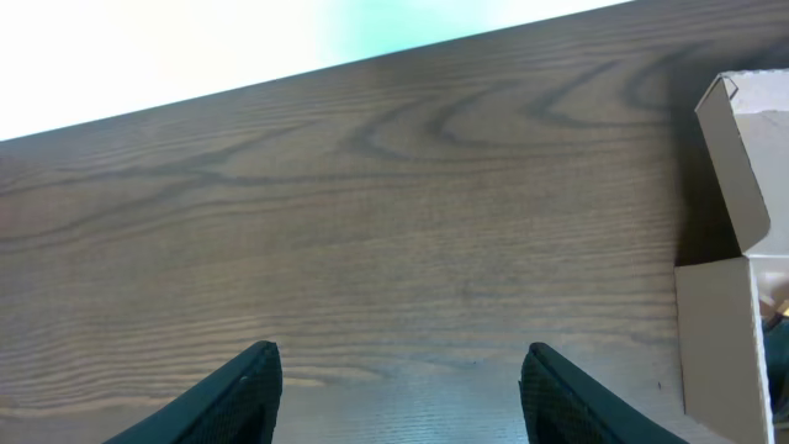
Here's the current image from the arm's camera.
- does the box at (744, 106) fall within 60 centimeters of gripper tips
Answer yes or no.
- yes
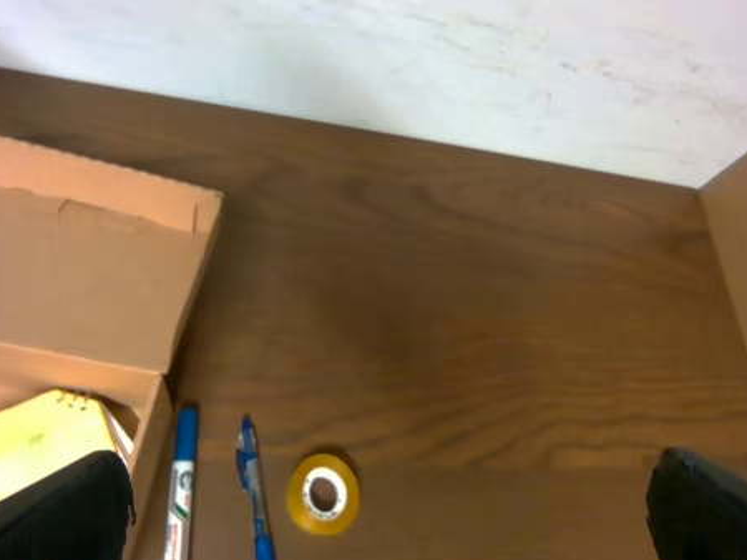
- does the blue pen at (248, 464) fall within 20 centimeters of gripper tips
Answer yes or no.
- no
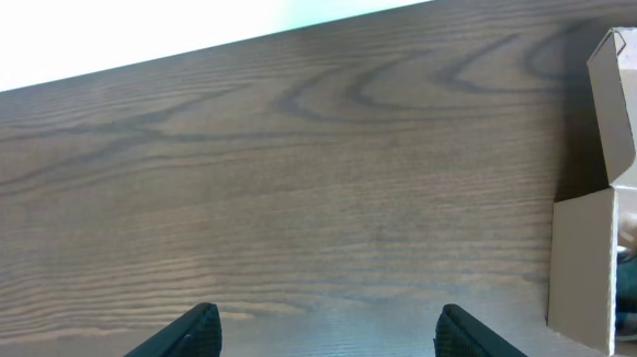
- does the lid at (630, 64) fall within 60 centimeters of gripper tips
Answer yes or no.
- yes
